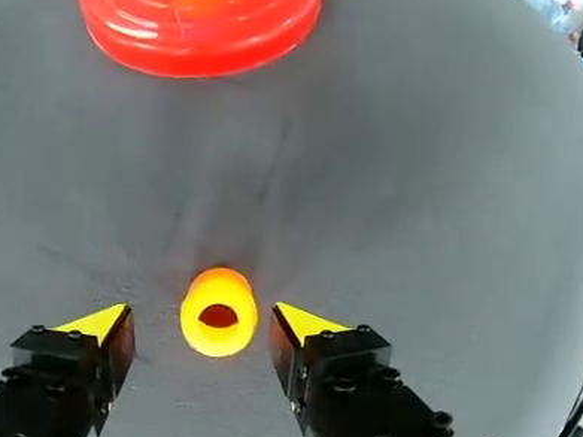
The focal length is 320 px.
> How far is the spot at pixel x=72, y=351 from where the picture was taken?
6 cm
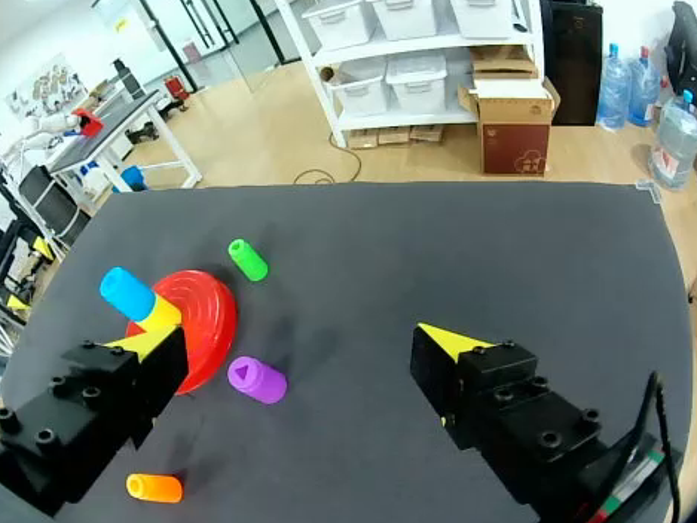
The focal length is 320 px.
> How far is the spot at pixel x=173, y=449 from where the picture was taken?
27 cm
